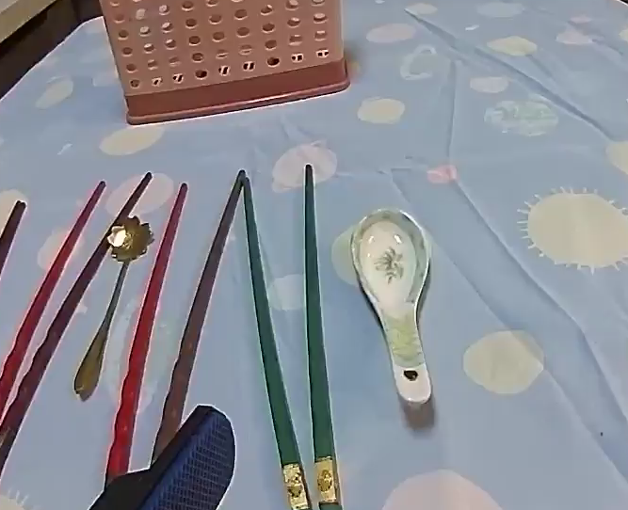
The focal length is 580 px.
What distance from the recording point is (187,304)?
0.972ft

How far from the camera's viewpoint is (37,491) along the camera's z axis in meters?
0.226

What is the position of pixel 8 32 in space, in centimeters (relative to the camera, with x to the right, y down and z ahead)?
(-47.8, -31.5, 74.2)

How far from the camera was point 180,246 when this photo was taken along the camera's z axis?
0.331 m

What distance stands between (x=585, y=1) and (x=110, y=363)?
590mm

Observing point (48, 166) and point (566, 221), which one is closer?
point (566, 221)

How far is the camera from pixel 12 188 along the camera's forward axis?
421 mm

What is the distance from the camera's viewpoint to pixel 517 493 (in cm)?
19.2

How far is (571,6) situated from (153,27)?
0.428 m

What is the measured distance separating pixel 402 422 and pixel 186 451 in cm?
14.0

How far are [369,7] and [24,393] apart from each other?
1.650 ft

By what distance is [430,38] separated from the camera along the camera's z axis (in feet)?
1.653

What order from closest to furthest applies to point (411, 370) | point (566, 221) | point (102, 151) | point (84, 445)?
1. point (411, 370)
2. point (84, 445)
3. point (566, 221)
4. point (102, 151)

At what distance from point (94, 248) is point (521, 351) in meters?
0.253

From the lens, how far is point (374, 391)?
0.239m

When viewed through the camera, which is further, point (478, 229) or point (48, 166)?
point (48, 166)

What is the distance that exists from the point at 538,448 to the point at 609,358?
5.7 cm

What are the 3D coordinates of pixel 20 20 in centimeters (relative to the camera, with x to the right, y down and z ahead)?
(-47.4, -34.3, 76.6)

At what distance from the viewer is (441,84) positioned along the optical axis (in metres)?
0.431

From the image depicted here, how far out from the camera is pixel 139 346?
0.913 ft

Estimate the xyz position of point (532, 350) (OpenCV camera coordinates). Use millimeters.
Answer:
(93, 42, 239)

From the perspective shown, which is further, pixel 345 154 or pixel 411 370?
pixel 345 154

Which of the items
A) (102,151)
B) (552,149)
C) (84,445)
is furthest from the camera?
(102,151)
